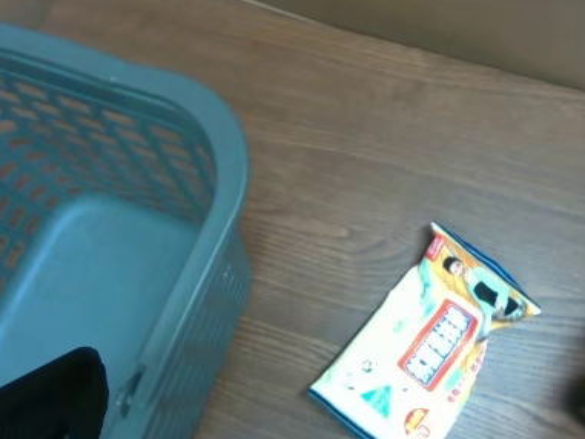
* **point (532,281) range from camera (m):** 0.511
* **distance camera to point (105,16) (m):** 0.690
* **closer one (point (284,25), point (581,52)):** point (581,52)
* **distance from camera to point (289,301) (m):** 0.539
* **point (386,378) camera depth (m):** 0.472
